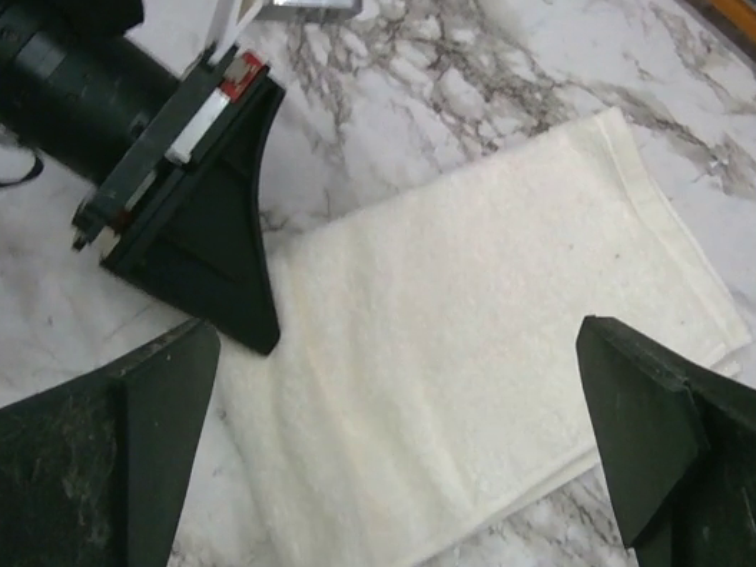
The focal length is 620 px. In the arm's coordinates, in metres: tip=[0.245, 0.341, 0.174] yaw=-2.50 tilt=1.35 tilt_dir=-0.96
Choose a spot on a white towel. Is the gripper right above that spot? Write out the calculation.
White towel: at (411, 424)
Going straight down, the gripper lands at: (366, 446)
Gap right in the picture ≈ 0.021 m
Gap up in the picture ≈ 0.008 m
Picture right, in the arm's axes = (cos(yaw), sin(yaw)) = (cos(-2.50), sin(-2.50)) = (-0.801, -0.598)
Picture up, in the arm's axes = (-sin(yaw), cos(yaw)) = (0.598, -0.801)
Move = gap right × picture right + gap up × picture up = 0.021 × (-0.801, -0.598) + 0.008 × (0.598, -0.801) = (-0.012, -0.019) m
Target = tip + move = (0.245, 0.341) + (-0.012, -0.019) = (0.233, 0.322) m
Distance to move = √((-0.012)² + (-0.019)²) = 0.022 m
Lined up (within 0.02 m)? 0.022 ≥ 0.02, so no
